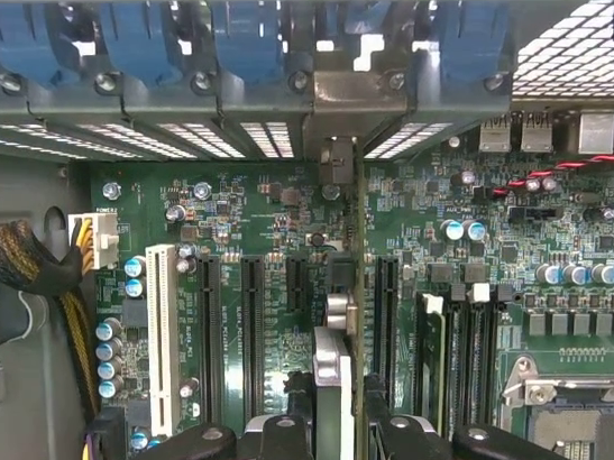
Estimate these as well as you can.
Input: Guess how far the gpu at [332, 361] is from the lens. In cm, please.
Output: Estimated at 13.6 cm.
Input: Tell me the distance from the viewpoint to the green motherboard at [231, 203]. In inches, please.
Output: 8.0 in or so.
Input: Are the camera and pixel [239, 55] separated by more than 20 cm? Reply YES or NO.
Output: NO
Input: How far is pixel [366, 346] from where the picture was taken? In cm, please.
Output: The depth is 20.5 cm.
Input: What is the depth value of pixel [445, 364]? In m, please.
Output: Estimated at 0.206 m.
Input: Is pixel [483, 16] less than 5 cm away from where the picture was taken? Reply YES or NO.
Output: NO
